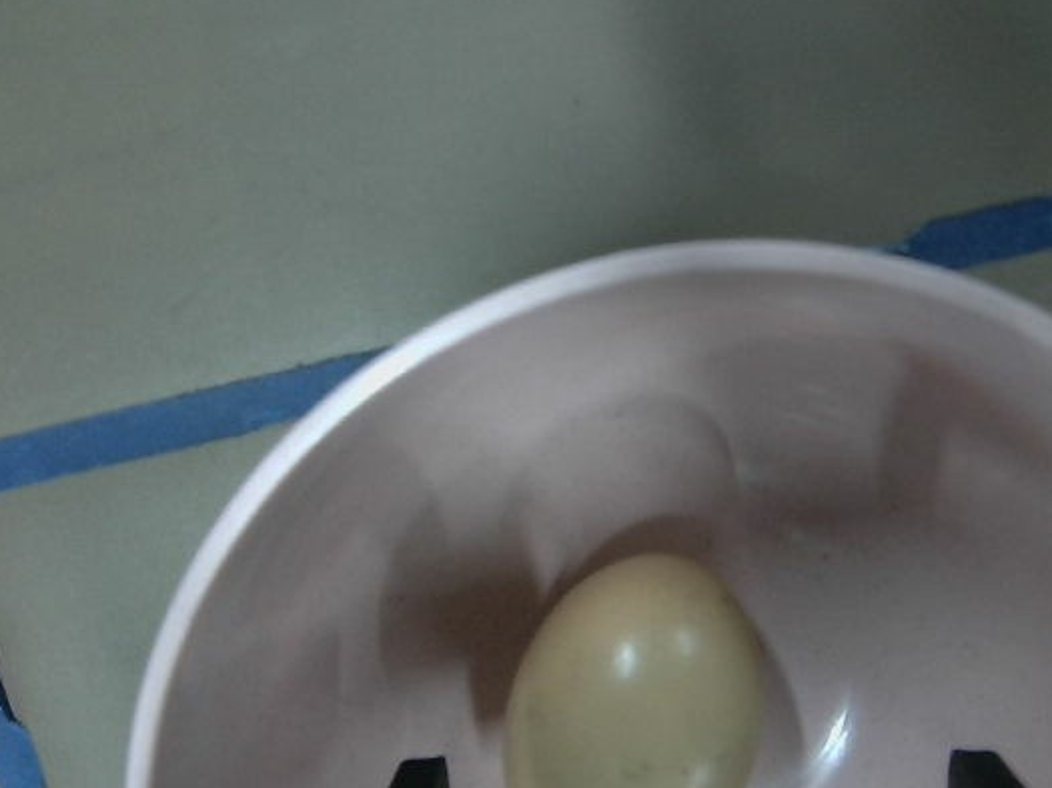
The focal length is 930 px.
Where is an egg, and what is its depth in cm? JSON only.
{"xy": [636, 702], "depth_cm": 14.8}
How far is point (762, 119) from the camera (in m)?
0.167
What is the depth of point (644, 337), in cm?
13.4
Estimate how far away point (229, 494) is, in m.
0.177
